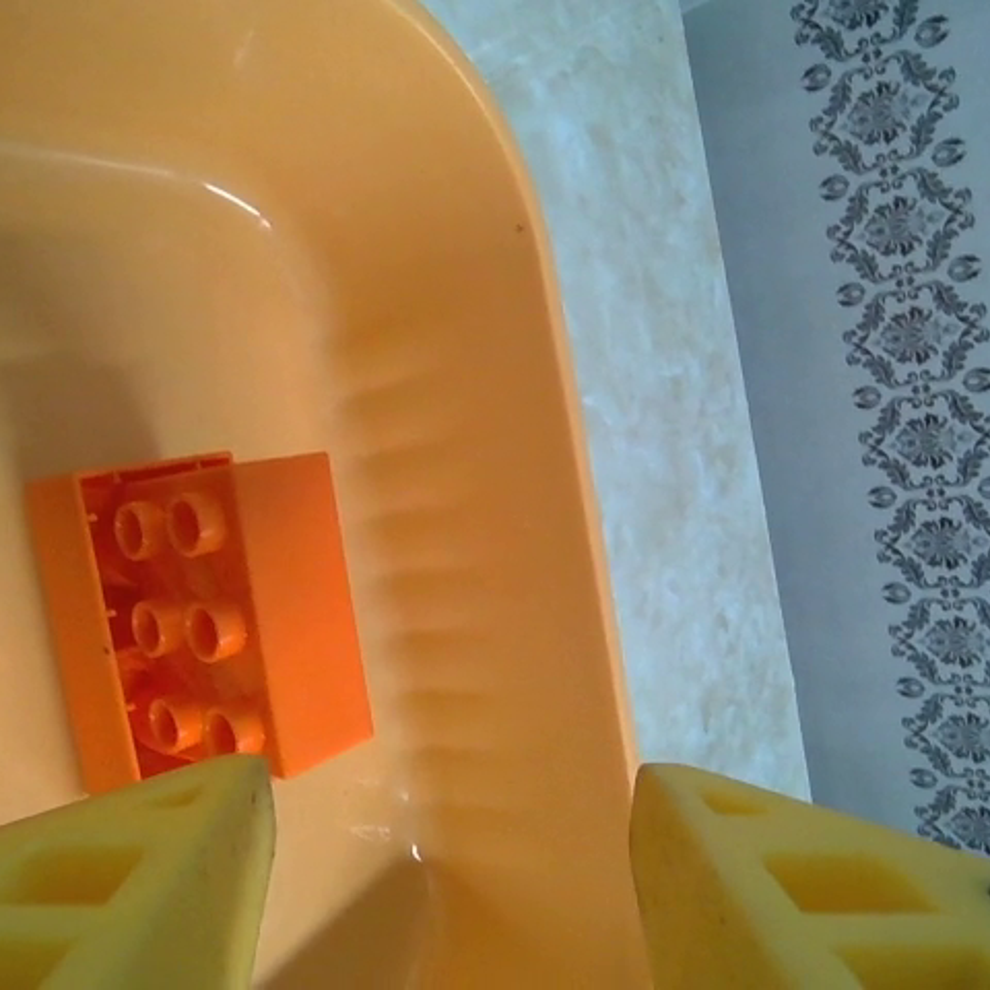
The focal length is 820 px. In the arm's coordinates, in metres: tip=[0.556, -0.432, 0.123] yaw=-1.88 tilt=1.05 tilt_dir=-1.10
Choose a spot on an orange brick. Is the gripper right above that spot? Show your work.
Orange brick: at (194, 619)
Where the gripper would land: (136, 754)
Error right in the picture ≈ -0.002 m
Error up in the picture ≈ 0.022 m
Picture right, in the arm's axes = (cos(yaw), sin(yaw)) = (cos(-1.88), sin(-1.88)) = (-0.304, -0.953)
Picture up, in the arm's axes = (-sin(yaw), cos(yaw)) = (0.953, -0.304)
Move = error right * picture right + error up * picture up = -0.002 * (-0.304, -0.953) + 0.022 * (0.953, -0.304) = (0.022, -0.005) m
New position = tip + move = (0.556, -0.432) + (0.022, -0.005) = (0.578, -0.437) m
Distance to move = sqrt(0.022^2 + (-0.005)^2) = 0.023 m
Lined up (within 0.02 m)? 0.023 >= 0.02, so no
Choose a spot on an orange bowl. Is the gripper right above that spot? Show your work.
Orange bowl: at (514, 392)
Where the gripper would land: (136, 754)
Error right in the picture ≈ 0.064 m
Error up in the picture ≈ 0.075 m
Picture right, in the arm's axes = (cos(yaw), sin(yaw)) = (cos(-1.88), sin(-1.88)) = (-0.304, -0.953)
Picture up, in the arm's axes = (-sin(yaw), cos(yaw)) = (0.953, -0.304)
Move = error right * picture right + error up * picture up = 0.064 * (-0.304, -0.953) + 0.075 * (0.953, -0.304) = (0.052, -0.084) m
New position = tip + move = (0.556, -0.432) + (0.052, -0.084) = (0.608, -0.516) m
Distance to move = sqrt(0.052^2 + (-0.084)^2) = 0.099 m
Lined up (within 0.02 m)? 0.099 >= 0.02, so no
